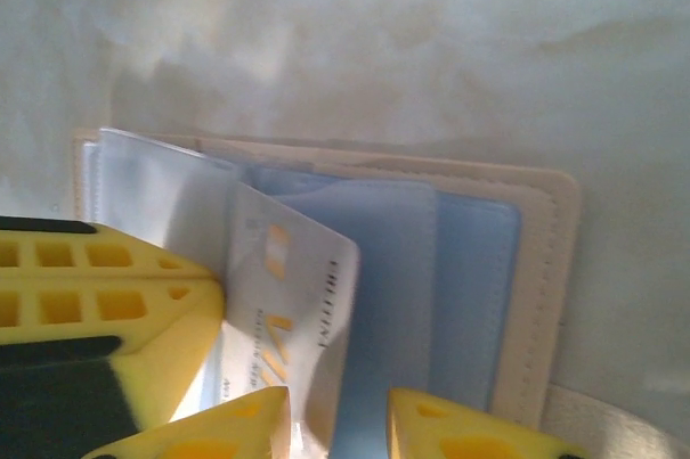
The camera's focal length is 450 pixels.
### Left of the end effector or right of it, where's the pale VIP card near (292, 269)?
Left

### Estimate how far from the lens the pale VIP card near (292, 269) is. [mm]
Approx. 102 mm

### Is it an upward or downward move in the gripper's image to point at the pale VIP card near (292, 269)?
Up

